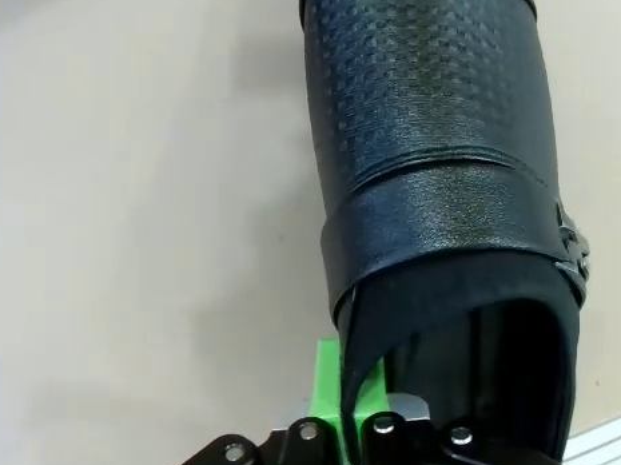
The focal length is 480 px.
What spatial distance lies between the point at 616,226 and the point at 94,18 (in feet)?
0.823

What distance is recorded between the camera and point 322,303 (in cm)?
20.6

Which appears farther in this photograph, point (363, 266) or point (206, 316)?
point (206, 316)

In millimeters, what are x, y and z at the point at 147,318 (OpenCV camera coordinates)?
(-74, 38, 208)

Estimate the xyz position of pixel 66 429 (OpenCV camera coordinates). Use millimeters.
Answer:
(-134, 105, 226)

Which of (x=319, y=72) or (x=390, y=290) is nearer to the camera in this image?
(x=390, y=290)

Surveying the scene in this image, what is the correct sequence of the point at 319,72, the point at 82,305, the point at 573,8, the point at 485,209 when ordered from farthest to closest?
1. the point at 82,305
2. the point at 573,8
3. the point at 319,72
4. the point at 485,209

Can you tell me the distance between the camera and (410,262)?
110 mm

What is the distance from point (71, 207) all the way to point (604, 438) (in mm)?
491

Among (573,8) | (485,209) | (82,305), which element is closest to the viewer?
(485,209)

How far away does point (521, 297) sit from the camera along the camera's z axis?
4.12 inches

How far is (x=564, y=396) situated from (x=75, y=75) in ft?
0.704

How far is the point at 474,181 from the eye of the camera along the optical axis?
11.2 centimetres

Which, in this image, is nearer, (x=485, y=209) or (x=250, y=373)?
(x=485, y=209)

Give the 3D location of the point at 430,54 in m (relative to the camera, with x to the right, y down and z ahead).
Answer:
(0.031, -0.048, 0.120)

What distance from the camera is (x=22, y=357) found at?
215mm

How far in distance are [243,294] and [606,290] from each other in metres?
0.172

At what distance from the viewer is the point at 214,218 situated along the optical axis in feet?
0.645

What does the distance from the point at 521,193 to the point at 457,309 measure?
0.035 meters

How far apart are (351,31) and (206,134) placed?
0.082 meters

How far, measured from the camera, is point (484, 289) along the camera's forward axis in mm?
104

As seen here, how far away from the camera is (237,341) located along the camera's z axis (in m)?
0.210

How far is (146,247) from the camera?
0.200 meters
